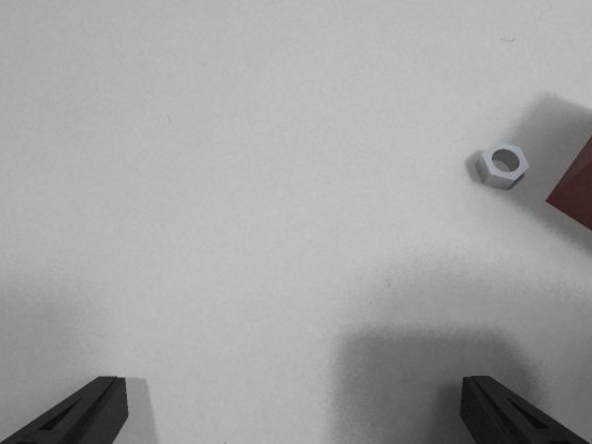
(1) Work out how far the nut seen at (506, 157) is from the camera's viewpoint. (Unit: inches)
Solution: 6 in
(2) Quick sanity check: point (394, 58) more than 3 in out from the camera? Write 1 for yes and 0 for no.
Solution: 1
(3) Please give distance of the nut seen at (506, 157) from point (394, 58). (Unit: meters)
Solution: 0.06 m
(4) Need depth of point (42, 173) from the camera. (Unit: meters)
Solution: 0.15 m
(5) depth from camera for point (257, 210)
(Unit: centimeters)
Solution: 14 cm
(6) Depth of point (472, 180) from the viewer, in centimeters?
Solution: 14 cm
